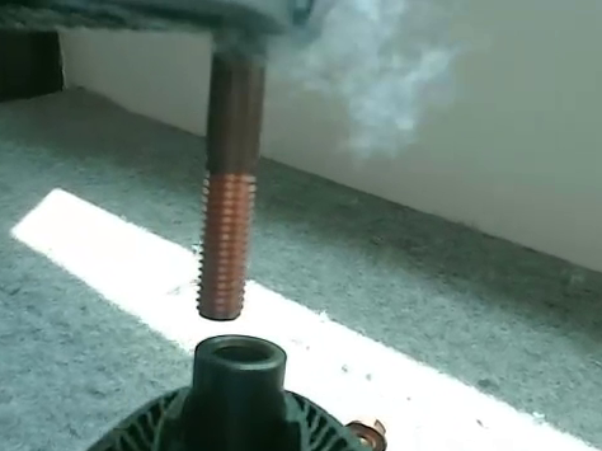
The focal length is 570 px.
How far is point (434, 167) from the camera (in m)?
0.457
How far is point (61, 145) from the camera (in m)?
0.548
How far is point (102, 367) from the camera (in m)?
0.294
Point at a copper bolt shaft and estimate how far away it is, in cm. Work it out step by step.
Position in the image: (238, 69)
Opposite edges: (217, 319), (240, 50)
Span in pixels = √((240 − 217)² + (319 − 50)²) = 270 px
True span ≈ 4.6 cm
Distance from the camera = focal length × true span / span in pixels = 570 × 4.6 / 270 = 9.7 cm
